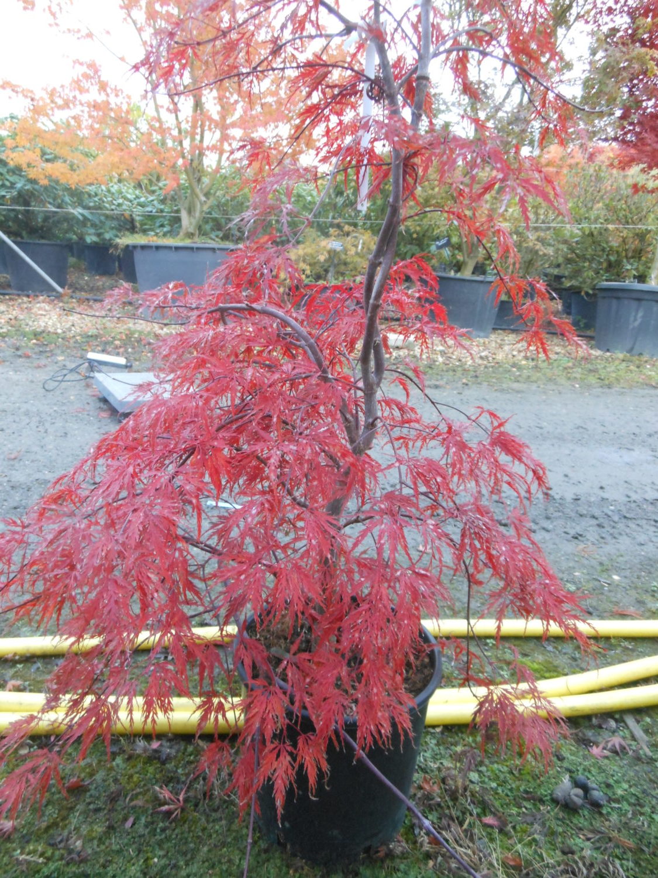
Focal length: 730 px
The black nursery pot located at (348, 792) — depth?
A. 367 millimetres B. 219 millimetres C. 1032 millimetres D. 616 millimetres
C
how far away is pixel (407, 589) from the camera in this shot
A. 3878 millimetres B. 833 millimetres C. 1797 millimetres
B
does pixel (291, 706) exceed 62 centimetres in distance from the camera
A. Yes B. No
A
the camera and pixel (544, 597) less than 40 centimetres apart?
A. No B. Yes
A
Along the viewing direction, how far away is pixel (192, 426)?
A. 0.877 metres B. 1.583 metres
A
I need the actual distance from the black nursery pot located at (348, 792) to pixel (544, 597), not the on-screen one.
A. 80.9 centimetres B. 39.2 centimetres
B
